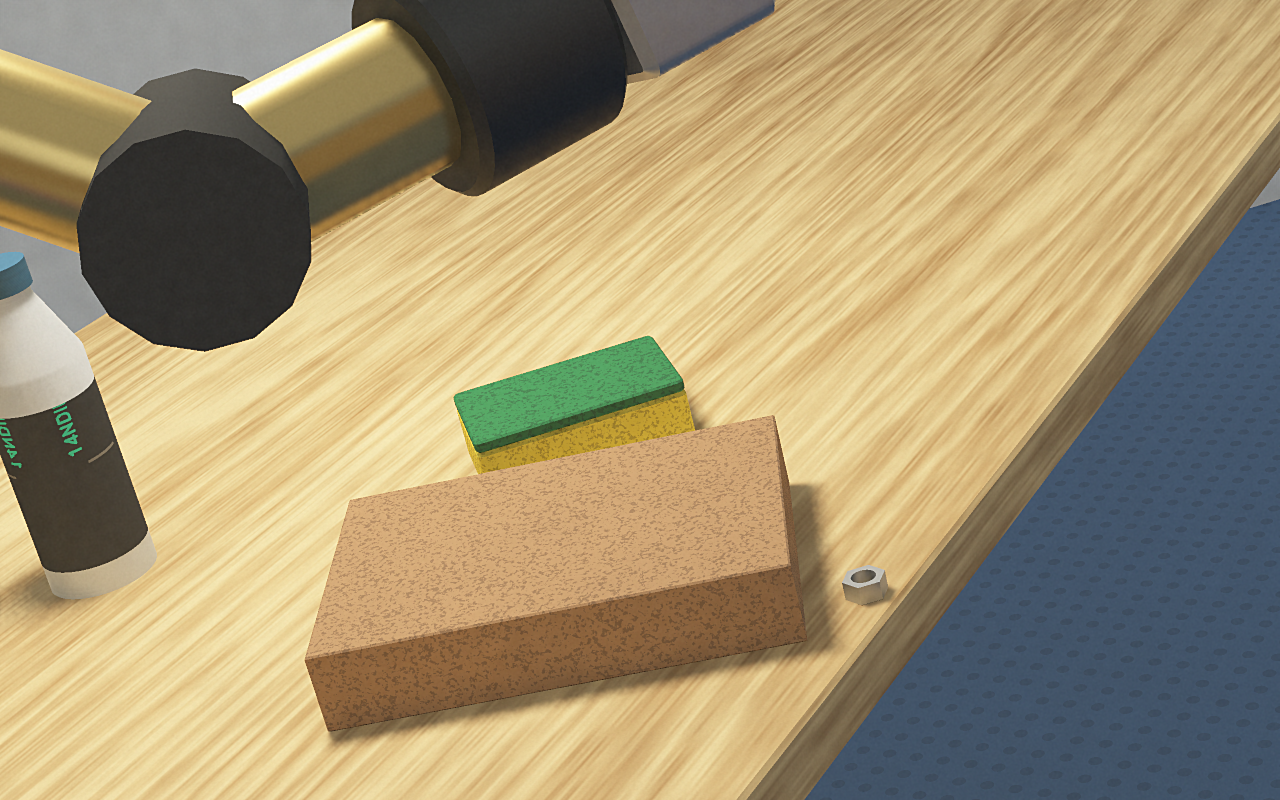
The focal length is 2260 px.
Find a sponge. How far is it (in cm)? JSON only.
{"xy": [575, 407], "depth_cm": 108.3}
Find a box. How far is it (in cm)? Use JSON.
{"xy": [559, 575], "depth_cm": 92.6}
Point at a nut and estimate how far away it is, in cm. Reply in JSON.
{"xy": [865, 585], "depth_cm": 91.8}
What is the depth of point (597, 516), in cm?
96.7
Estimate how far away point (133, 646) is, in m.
1.035
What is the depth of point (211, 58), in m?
3.183
